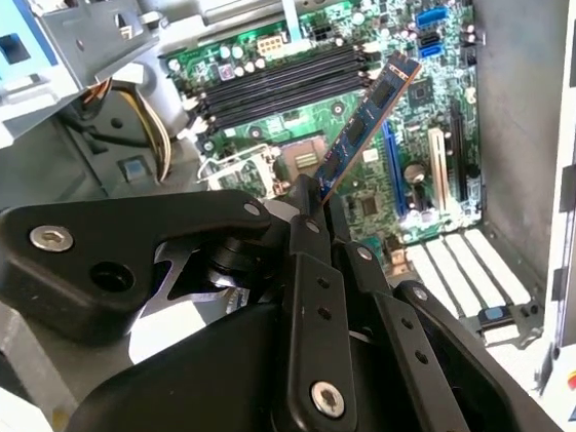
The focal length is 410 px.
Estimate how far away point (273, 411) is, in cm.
6.5
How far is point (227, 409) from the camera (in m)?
0.063
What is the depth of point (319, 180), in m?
0.153
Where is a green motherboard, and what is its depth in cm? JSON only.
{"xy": [412, 190], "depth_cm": 39.7}
